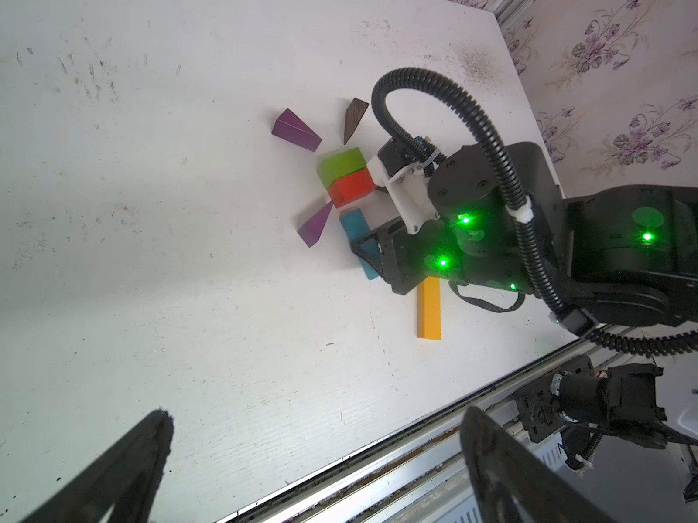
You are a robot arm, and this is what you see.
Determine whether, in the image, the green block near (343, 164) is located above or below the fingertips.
above
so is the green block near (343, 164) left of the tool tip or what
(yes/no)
no
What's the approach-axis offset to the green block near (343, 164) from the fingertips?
34.2 cm
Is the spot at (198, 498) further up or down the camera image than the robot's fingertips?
down
